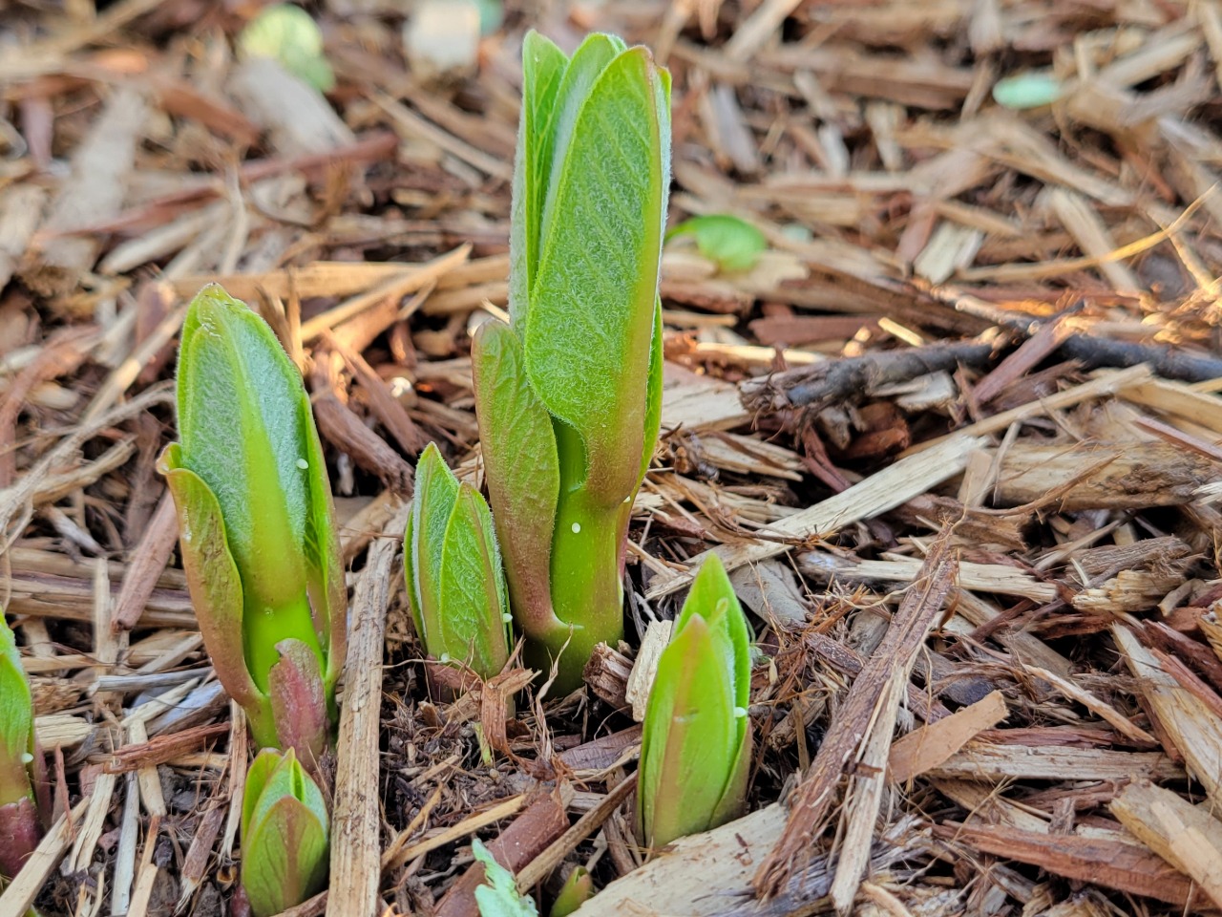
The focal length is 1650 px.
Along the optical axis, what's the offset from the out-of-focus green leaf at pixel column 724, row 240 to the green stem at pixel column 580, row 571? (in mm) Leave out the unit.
-110
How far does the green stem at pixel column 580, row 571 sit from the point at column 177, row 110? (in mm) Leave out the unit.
214
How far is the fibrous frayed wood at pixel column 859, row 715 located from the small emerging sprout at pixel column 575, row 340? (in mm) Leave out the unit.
62
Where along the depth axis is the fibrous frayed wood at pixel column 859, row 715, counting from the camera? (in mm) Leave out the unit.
216
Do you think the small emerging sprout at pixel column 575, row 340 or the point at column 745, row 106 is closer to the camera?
small emerging sprout at pixel column 575, row 340
